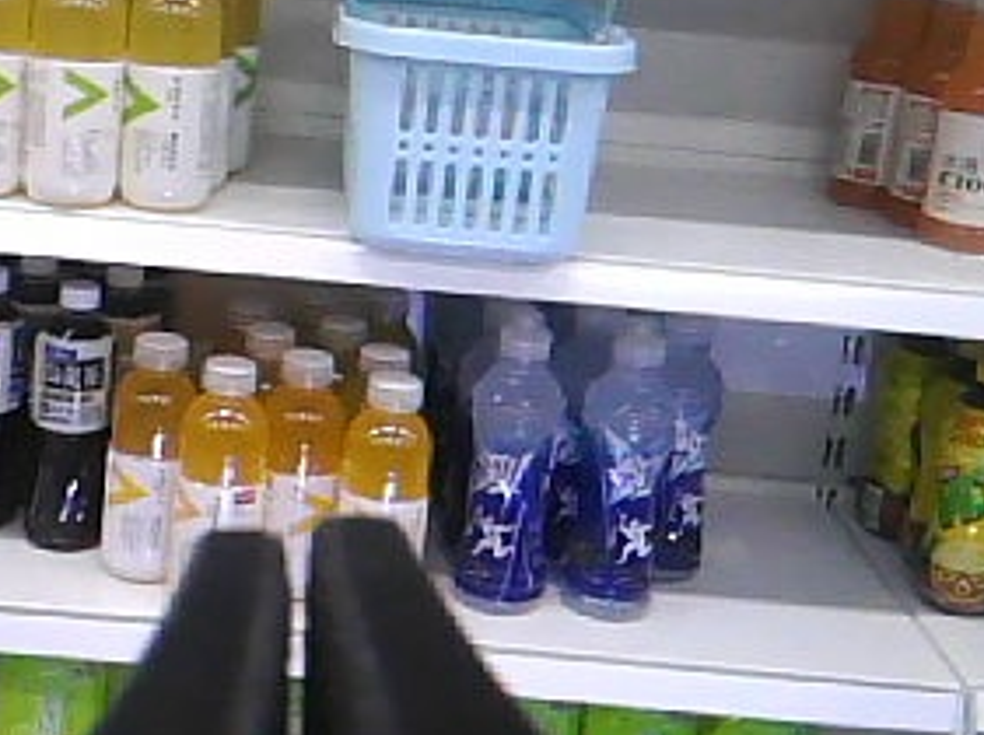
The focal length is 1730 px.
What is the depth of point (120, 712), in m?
0.10
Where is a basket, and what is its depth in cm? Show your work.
Position in the image: (474, 162)
Edges: (347, 88), (608, 108)
Apparent size = √((608 − 347)² + (108 − 88)²) = 262 px
Physical size ≈ 16.8 cm
Depth = focal length × physical size ÷ apparent size = 1730 × 16.8 ÷ 262 = 110.9 cm
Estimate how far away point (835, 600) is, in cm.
136.2
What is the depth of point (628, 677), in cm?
123.7
